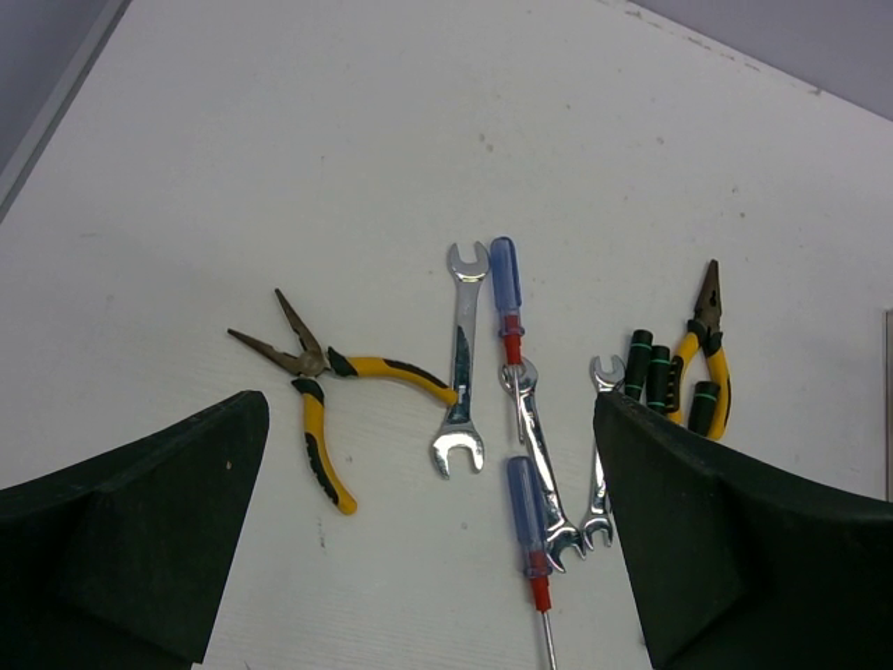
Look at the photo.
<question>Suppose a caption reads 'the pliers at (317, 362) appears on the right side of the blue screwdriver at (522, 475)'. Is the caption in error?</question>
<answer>yes</answer>
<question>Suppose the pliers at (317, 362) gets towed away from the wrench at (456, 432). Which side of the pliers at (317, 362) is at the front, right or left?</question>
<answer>left</answer>
